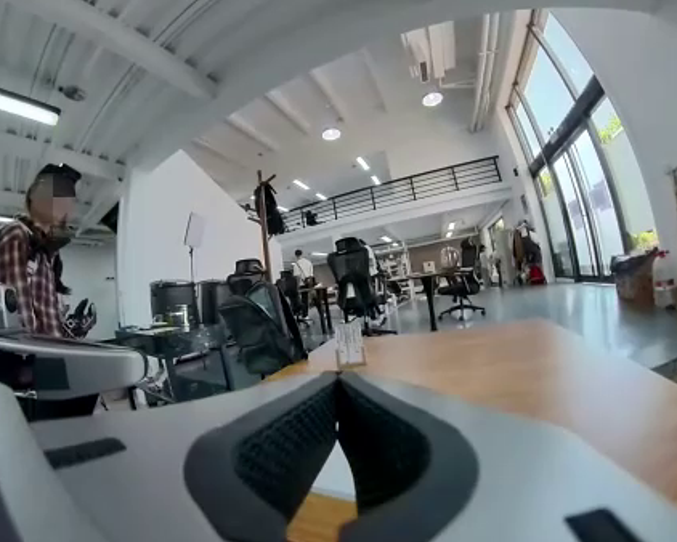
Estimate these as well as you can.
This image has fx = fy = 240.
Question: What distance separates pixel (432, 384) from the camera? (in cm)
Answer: 55.4cm.

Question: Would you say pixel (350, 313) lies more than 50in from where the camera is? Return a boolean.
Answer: True

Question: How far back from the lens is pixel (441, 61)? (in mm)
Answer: 3676mm.

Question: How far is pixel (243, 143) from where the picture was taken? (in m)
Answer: 5.175m.

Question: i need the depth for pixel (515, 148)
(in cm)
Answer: 416.6cm.

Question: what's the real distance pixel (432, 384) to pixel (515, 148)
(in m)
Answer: 5.867m.

